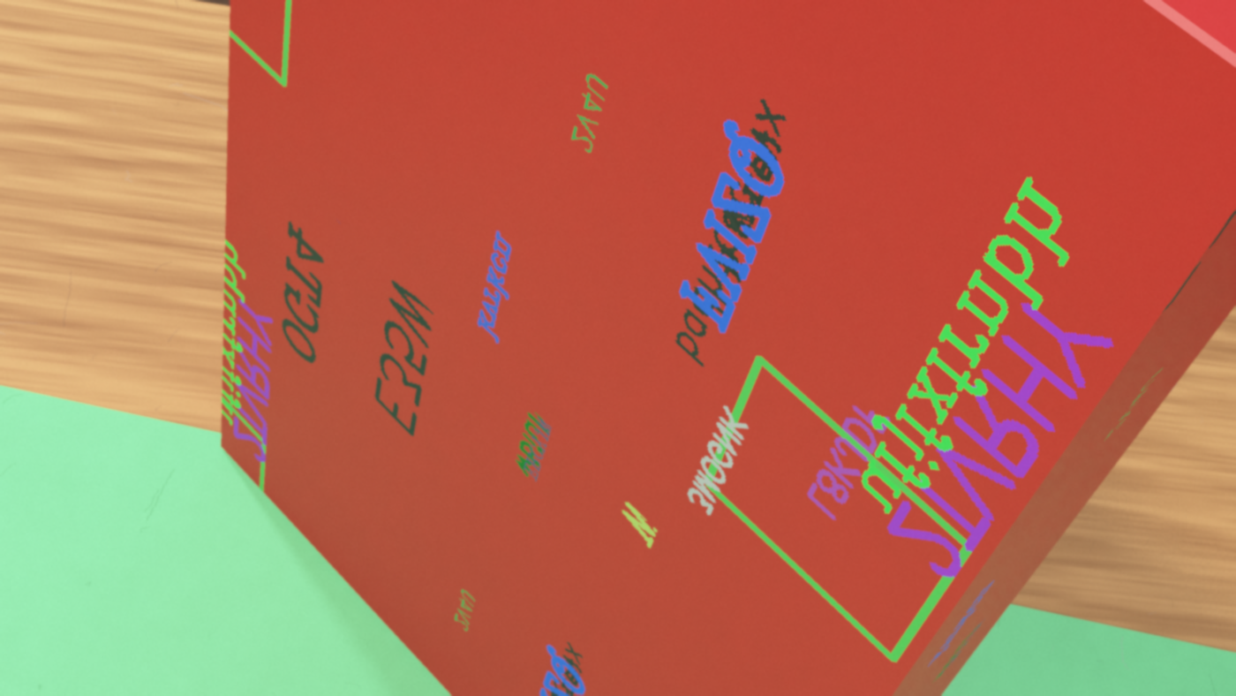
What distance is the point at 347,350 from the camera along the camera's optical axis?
37.5cm

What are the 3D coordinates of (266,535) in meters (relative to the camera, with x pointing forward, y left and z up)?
(0.445, 0.092, -0.049)

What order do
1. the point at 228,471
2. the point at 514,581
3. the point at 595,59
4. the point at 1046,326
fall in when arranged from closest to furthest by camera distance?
1. the point at 1046,326
2. the point at 595,59
3. the point at 514,581
4. the point at 228,471

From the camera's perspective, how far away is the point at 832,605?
288 millimetres

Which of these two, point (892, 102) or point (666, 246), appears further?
point (666, 246)

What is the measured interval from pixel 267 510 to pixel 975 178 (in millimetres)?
277

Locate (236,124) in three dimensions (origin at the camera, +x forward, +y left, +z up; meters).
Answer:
(0.361, 0.081, 0.048)

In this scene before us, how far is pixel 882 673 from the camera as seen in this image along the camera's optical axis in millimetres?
288

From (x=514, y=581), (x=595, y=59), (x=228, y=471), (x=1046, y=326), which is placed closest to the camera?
(x=1046, y=326)

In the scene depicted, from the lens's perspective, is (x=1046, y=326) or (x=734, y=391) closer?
(x=1046, y=326)

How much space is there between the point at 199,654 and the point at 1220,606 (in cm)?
28.8

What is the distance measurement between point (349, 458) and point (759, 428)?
15.1 cm

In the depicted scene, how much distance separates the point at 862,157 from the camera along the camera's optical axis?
0.232 metres

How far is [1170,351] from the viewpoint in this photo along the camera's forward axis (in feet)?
0.799

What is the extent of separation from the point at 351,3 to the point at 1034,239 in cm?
14.3

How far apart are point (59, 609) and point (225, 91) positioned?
0.625ft

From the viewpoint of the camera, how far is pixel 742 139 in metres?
0.248

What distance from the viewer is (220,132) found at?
531mm

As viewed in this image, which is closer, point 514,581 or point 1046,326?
point 1046,326

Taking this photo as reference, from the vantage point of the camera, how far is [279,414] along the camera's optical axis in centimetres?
41.9

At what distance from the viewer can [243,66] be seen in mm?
346

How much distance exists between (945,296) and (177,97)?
0.362 meters

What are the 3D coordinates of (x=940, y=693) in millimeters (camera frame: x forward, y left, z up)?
(366, -70, -75)
